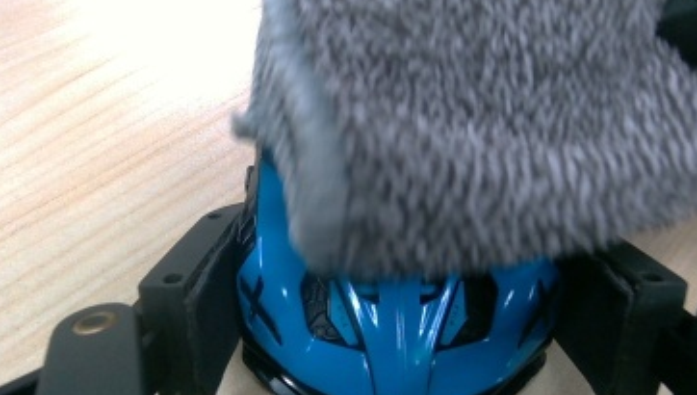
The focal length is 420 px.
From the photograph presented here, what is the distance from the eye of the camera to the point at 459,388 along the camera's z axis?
68 mm

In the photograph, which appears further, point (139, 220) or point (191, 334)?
point (139, 220)

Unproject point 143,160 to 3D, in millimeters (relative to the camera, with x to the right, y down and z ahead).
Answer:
(-61, -11, 125)

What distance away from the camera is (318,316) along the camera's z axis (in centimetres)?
7.2

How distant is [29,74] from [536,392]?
18.3cm

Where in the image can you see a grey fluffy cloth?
(503, 118)

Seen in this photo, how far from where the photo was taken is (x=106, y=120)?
13.4 centimetres

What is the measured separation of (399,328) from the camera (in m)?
0.070

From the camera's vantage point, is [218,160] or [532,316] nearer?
[532,316]

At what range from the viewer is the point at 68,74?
14.5 centimetres

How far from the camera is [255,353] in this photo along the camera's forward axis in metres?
0.075

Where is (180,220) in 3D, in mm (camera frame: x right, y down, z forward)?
(-46, 6, 115)

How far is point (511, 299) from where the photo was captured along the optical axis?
7.1cm

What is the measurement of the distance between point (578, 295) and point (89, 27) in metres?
0.181

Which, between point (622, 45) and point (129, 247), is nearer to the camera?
point (622, 45)

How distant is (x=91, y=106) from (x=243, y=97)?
5.0 cm

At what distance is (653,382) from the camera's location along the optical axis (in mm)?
64
